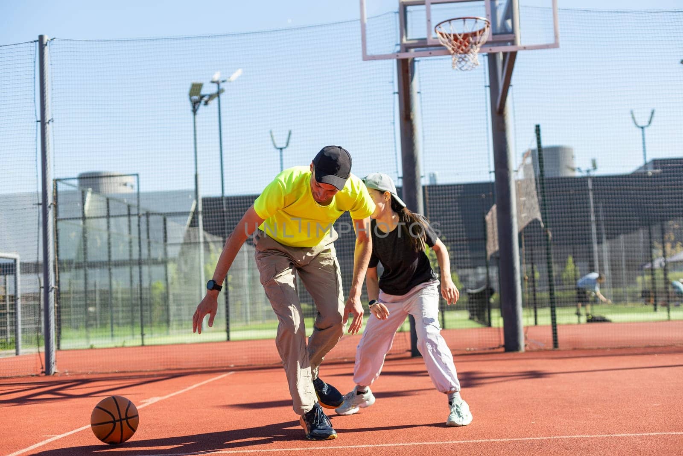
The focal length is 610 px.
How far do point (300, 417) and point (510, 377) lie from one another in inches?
150

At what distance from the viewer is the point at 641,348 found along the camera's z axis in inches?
391

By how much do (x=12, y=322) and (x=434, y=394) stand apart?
25.4 ft

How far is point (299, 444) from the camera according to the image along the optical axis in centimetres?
391

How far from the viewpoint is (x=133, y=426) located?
4.18 meters

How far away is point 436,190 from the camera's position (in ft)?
59.3

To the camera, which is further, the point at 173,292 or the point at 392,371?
the point at 173,292

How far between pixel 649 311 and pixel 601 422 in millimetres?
17485

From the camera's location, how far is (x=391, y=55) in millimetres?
8953

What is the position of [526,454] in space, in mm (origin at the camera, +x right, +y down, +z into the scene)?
(1048, 1281, 3436)

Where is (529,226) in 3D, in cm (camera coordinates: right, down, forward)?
(842, -6, 2714)

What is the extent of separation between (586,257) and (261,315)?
57.2 ft

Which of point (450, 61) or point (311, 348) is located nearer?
point (311, 348)

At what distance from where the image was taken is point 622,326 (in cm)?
1482

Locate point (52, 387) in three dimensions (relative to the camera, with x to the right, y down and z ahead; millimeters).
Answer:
(-3818, 2102, 8023)

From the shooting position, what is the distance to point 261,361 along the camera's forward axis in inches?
425

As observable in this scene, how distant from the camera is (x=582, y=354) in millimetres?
9289

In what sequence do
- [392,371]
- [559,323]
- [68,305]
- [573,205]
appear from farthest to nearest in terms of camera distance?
1. [573,205]
2. [559,323]
3. [68,305]
4. [392,371]

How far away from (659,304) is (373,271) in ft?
64.8

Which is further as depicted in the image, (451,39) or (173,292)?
(173,292)

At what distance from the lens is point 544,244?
77.5ft

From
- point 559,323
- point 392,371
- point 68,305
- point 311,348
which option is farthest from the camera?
point 559,323

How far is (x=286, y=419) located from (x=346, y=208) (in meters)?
1.91
